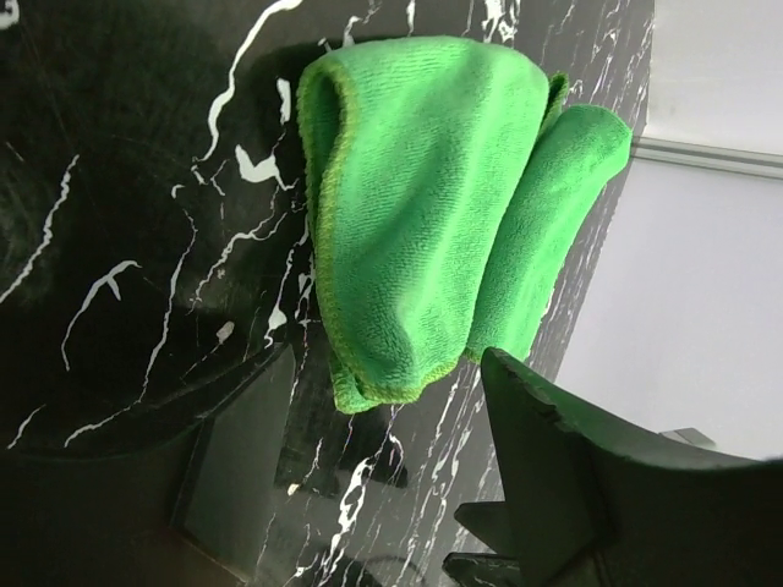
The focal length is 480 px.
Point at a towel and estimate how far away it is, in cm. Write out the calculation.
Position in the image: (420, 127)
Edges: (416, 38), (452, 369)
Apparent size = √((452 − 416)² + (369 − 38)²) = 333 px
Real size ≈ 12.2 cm
Depth = focal length × real size ÷ apparent size = 480 × 12.2 ÷ 333 = 17.6 cm
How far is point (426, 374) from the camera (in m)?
0.172
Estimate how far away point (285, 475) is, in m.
0.190
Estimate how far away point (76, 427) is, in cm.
11.0
